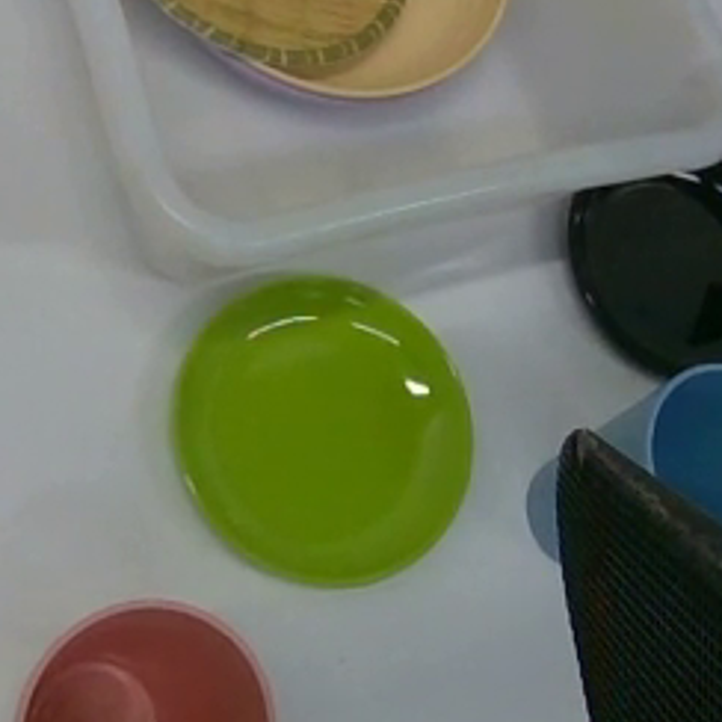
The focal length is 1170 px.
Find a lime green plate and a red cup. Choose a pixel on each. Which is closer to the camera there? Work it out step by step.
Lime green plate: at (321, 409), depth ≈ 56.4 cm
Red cup: at (143, 720), depth ≈ 46.7 cm
Comparison: 46.7 < 56.4
Answer: red cup
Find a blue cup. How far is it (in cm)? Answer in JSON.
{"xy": [714, 430], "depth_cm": 52.9}
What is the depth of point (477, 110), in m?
0.660
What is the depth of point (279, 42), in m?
0.589
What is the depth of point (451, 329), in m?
0.610
